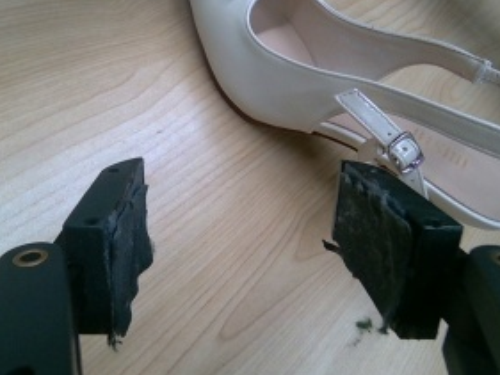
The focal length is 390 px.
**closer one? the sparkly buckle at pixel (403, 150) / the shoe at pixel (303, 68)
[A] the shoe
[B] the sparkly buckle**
[B]

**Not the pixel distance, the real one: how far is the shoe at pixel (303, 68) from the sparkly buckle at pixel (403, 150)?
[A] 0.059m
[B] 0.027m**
[A]

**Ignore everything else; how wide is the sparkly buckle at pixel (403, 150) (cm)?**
1.2cm.

